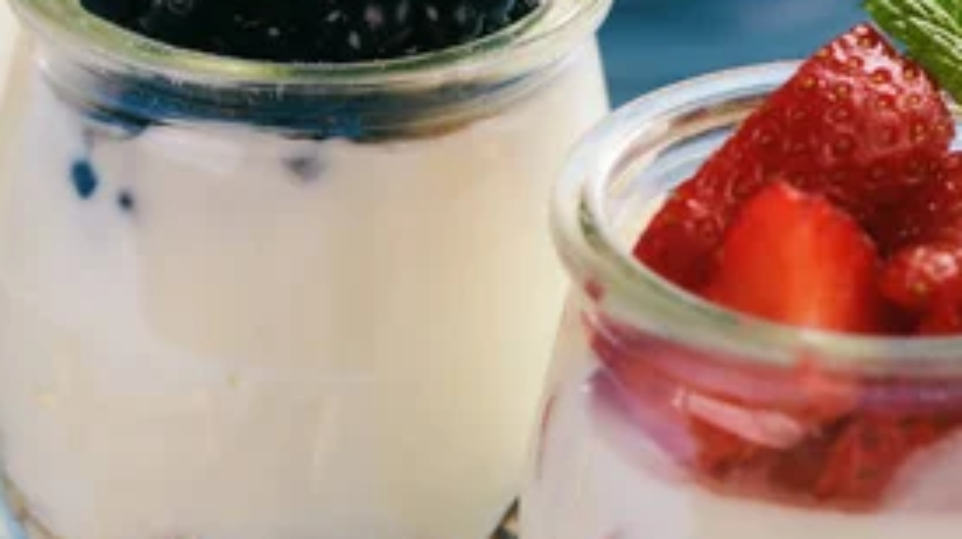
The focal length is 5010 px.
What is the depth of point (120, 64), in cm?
53.5
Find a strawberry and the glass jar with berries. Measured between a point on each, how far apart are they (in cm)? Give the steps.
Strawberry: at (809, 148), depth ≈ 50.6 cm
Glass jar with berries: at (295, 208), depth ≈ 53.4 cm
Gap across the image ≈ 5.3 cm
Depth gap = 53.4 − 50.6 = 2.8 cm
Distance = √(gap across the image² + depth gap²) = √(5.3² + 2.8²) = 6.0 cm
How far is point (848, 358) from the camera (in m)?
0.484
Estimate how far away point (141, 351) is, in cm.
54.5
